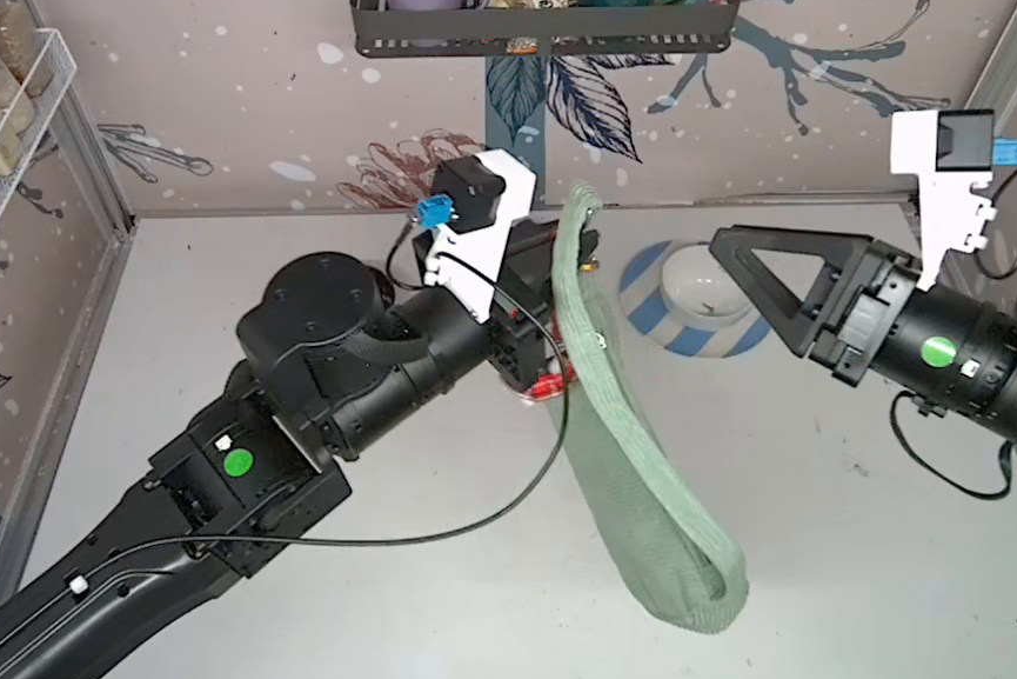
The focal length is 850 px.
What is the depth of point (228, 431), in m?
0.46
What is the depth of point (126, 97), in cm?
112.6
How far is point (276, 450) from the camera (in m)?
0.46
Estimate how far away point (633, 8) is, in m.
0.85
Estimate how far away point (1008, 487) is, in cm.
46.5
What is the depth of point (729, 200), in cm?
127.9
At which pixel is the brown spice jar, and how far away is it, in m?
(14, 32), 0.861 m
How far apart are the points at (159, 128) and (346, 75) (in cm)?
27.5
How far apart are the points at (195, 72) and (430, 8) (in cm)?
40.6
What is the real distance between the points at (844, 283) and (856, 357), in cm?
3.8
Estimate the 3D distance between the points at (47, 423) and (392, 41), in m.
0.65
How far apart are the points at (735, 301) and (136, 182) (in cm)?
84.8
